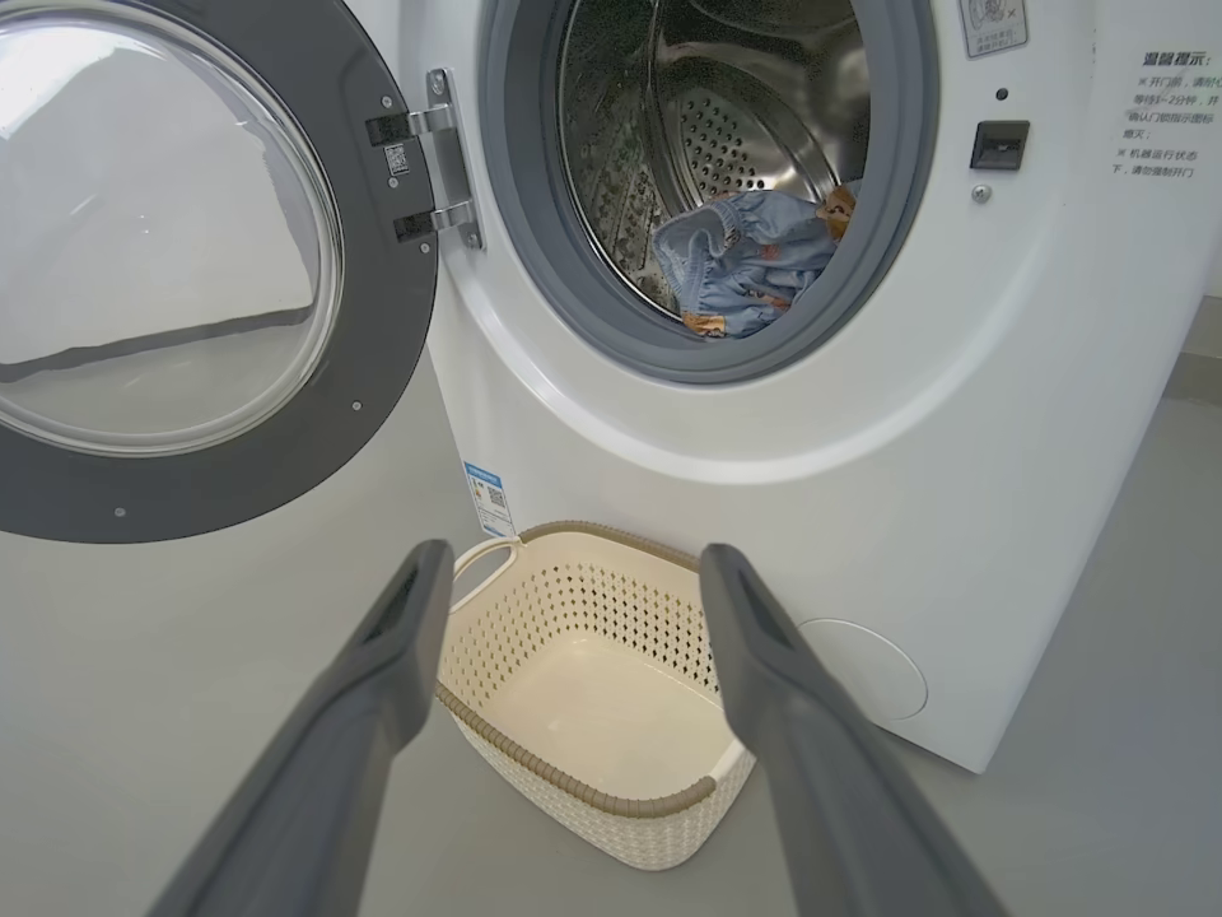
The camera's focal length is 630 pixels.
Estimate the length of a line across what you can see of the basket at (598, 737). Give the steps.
Physical span ≈ 28.5 cm
Edges: (536, 529), (638, 868)
Span in the image = √((638 - 536)² + (868 - 529)²) = 354 px
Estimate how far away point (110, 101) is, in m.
0.362
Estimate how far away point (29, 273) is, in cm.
37.2
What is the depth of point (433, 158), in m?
0.493
